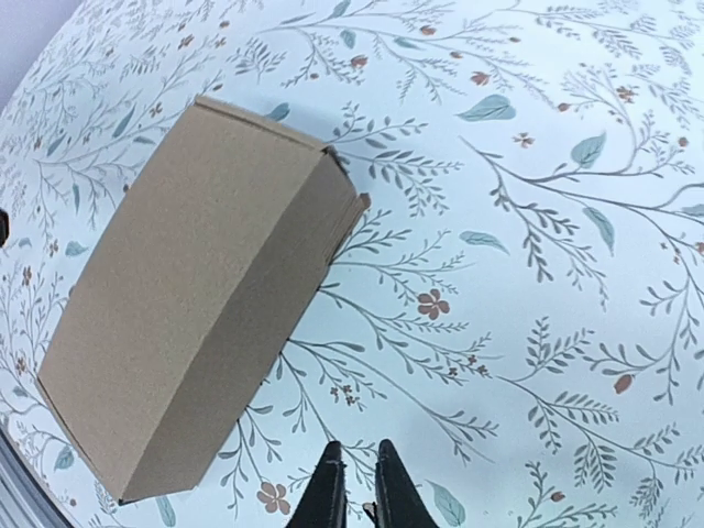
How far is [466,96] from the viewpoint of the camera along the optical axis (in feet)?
0.64

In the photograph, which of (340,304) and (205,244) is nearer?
(205,244)

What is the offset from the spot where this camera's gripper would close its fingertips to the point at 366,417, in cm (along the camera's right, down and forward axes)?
(0.5, 1.8, 6.7)

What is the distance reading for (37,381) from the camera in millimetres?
146

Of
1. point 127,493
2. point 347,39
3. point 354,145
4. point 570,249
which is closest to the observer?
point 127,493

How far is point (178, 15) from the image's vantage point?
0.958 ft

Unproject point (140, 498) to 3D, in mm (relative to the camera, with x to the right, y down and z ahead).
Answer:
(-97, 108, 128)

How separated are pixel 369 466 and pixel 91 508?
199 mm

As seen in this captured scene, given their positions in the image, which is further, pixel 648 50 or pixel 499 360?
pixel 648 50

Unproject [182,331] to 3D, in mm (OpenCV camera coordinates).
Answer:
(-66, 27, 133)

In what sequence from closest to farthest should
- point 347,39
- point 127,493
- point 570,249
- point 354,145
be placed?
point 127,493, point 570,249, point 354,145, point 347,39

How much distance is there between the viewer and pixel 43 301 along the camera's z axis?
227 millimetres

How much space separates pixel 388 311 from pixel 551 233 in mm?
88

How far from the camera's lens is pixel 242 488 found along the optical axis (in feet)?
0.53

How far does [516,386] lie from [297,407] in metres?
0.10

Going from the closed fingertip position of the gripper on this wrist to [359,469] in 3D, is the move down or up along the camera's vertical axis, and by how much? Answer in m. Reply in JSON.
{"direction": "down", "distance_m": 0.042}

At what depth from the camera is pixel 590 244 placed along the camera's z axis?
0.16 meters

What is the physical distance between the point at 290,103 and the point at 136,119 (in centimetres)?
14.1

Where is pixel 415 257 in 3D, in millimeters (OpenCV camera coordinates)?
(29, -2, 176)

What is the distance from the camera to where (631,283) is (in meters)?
0.15

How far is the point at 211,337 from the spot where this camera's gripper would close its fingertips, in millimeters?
71

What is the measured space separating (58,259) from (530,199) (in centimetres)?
32.9

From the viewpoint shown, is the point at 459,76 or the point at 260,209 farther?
the point at 459,76

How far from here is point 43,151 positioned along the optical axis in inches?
11.26

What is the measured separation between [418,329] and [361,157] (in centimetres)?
9.5

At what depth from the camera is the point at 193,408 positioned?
0.453 feet

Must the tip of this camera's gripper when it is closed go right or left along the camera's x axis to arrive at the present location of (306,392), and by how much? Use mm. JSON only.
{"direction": "left", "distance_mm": 23}
